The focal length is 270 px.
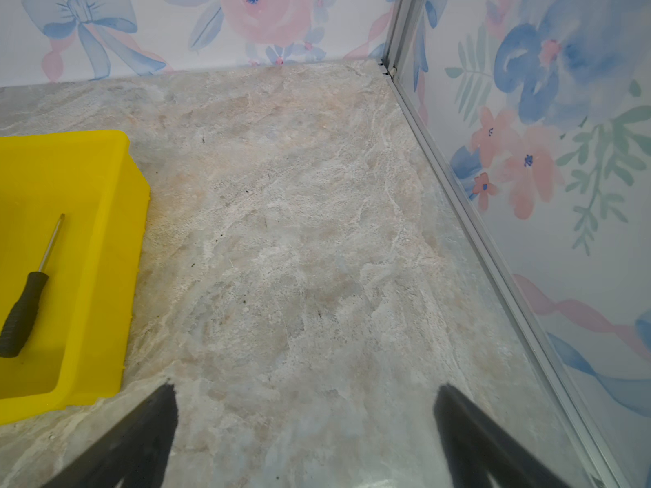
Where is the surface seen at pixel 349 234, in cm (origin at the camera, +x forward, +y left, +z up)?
(33.0, -2.7, 1.1)

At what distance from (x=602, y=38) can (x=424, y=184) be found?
18.9 cm

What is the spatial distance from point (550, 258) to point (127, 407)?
451mm

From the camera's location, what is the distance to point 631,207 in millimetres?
249

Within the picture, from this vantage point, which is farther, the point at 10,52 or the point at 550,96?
the point at 10,52

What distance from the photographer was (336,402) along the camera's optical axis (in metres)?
0.246

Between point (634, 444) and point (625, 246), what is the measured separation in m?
0.175

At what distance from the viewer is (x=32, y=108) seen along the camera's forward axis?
0.390 metres

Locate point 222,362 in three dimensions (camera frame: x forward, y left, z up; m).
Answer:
(0.252, 0.097, -0.104)

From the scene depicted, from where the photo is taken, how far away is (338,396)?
24.8cm

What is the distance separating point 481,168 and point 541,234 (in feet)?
0.385

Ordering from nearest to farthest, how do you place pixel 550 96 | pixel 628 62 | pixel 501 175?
pixel 628 62 < pixel 550 96 < pixel 501 175

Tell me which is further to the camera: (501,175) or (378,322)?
(501,175)

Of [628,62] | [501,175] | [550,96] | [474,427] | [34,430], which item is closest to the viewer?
[474,427]

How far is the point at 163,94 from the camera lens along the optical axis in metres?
0.425

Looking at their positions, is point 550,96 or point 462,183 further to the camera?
point 462,183

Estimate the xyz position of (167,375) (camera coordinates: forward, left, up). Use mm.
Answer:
(242, 145, -112)

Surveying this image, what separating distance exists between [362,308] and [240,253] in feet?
0.477

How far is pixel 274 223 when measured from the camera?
32.9 cm

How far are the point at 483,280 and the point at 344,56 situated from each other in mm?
465

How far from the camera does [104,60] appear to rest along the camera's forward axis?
44.0cm

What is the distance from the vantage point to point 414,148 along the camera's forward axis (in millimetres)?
409

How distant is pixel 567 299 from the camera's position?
0.313 m
